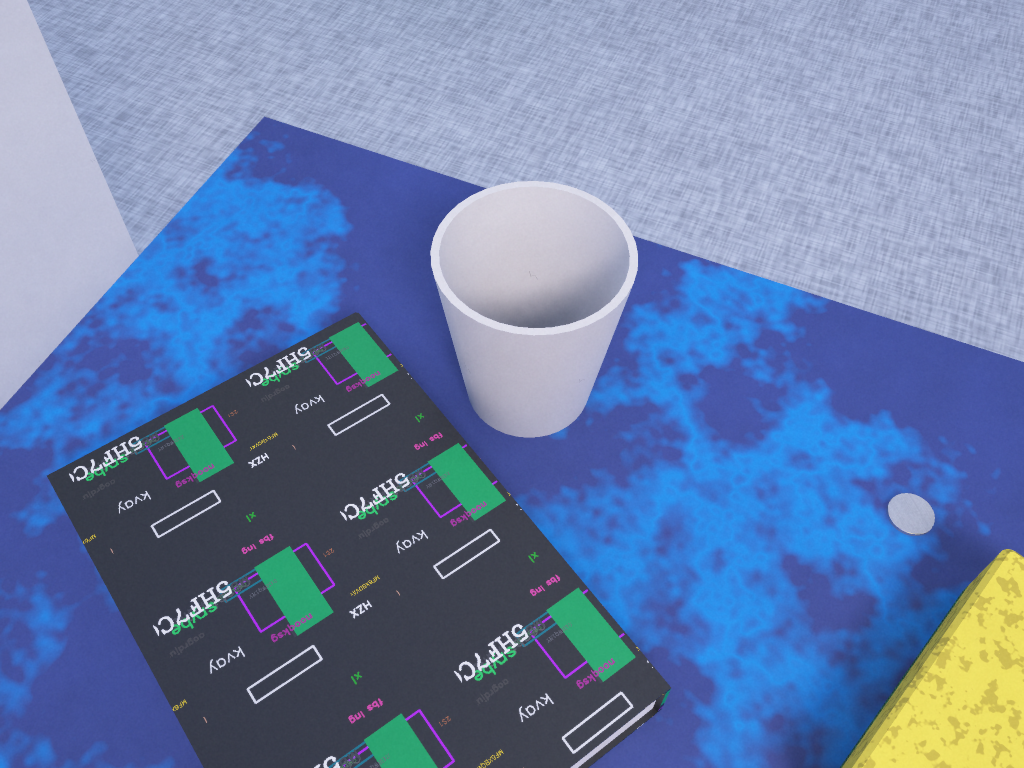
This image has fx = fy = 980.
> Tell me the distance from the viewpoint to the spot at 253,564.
33.9 centimetres
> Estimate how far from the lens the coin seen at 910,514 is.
37.9 centimetres
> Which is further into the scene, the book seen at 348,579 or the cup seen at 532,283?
The cup
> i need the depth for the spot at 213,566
33.9 centimetres
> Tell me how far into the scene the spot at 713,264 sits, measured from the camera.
45.6 centimetres
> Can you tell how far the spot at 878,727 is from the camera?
30.3 centimetres
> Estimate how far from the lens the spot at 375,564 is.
34.0 centimetres
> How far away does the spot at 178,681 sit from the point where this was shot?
31.6 centimetres
